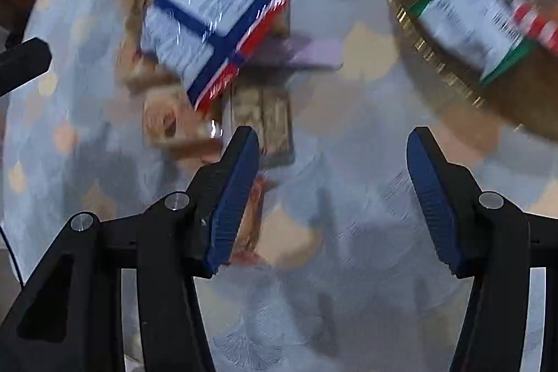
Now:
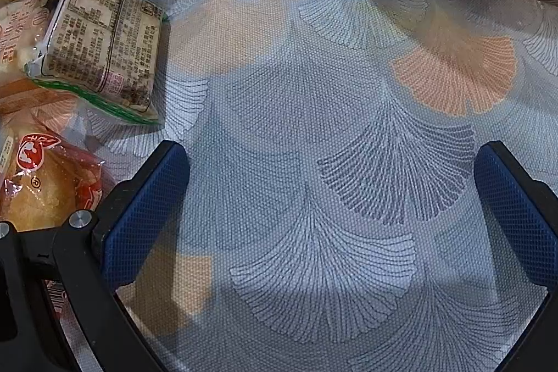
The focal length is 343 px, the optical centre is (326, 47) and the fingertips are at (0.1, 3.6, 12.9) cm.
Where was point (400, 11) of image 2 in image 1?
[433, 96]
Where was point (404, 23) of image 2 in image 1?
[434, 105]
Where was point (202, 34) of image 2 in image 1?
[311, 107]
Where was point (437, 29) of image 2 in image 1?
[455, 111]
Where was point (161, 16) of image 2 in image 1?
[284, 97]
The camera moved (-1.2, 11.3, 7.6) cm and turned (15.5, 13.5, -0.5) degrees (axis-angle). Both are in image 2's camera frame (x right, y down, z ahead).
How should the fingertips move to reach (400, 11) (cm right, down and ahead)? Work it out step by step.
Same point in image 1: (433, 96)
Lens distortion: small
With the camera's turn undone = (433, 96) rotated by (-15.5, -13.5, 0.5) degrees = (352, 193)
Disparity in y = 193 − 11 = 182 px
Pixels from centre = 193 − 47 = 146 px
Depth = (focal length × move down − pixels from centre × move ahead) ÷ disparity = (343 × 11.3 − 146 × 7.6) ÷ 182 = (3875.9 − 1109.6) ÷ 182 = 2766.3 ÷ 182 = 15.2 cm
Right of the camera = (x − centre x) × depth ÷ focal length = (400 − 326) × 15.2 ÷ 343 = 3.3 cm
Down from the camera = (y − centre y) × depth ÷ focal length = (11 − 47) × 15.2 ÷ 343 = -1.6 cm
From the fingertips = (right, down, depth) − fingertips = (3.3, -1.6, 15.2) − (0.1, 3.6, 12.9) = (3.2, -5.2, 2.3) cm
If I closed now, would that point be between the fingertips? no
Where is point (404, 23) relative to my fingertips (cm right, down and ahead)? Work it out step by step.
Same point in image 1: (434, 105)
Lens distortion: small
With the camera's turn undone = (434, 105) rotated by (-15.5, -13.5, 0.5) degrees = (354, 203)
Disparity in y = 203 − 23 = 180 px
Pixels from centre = 203 − 47 = 156 px
Depth = (focal length × move down − pixels from centre × move ahead) ÷ disparity = (343 × 11.3 − 156 × 7.6) ÷ 180 = (3875.9 − 1185.6) ÷ 180 = 2690.3 ÷ 180 = 14.9 cm
Right of the camera = (x − centre x) × depth ÷ focal length = (404 − 326) × 14.9 ÷ 343 = 3.4 cm
Down from the camera = (y − centre y) × depth ÷ focal length = (23 − 47) × 14.9 ÷ 343 = -1.0 cm
From the fingertips = (right, down, depth) − fingertips = (3.4, -1.0, 14.9) − (0.1, 3.6, 12.9) = (3.3, -4.6, 2.0) cm
If I closed now, would that point be between the fingertips? no
